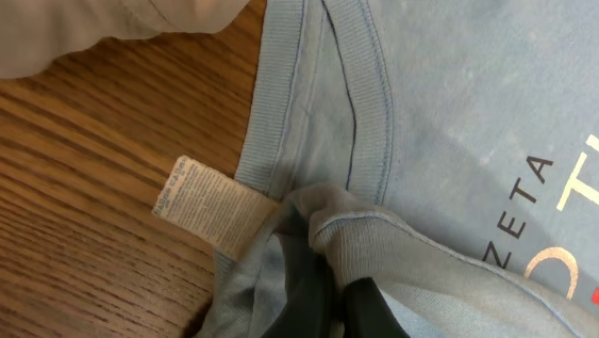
So how long's the small white label located at (206, 204)? Answer: I'd put the small white label located at (206, 204) at 4.1 cm.
Depth estimate for the T-shirt located at (467, 85), please. Answer: 15.8 cm.
Is the breadth of the small white label located at (206, 204) smaller than 1 cm? Write 1 for yes and 0 for no. Answer: 0
How far from the small white label located at (206, 204) is the T-shirt located at (467, 85)? Answer: Estimated: 12.5 cm.
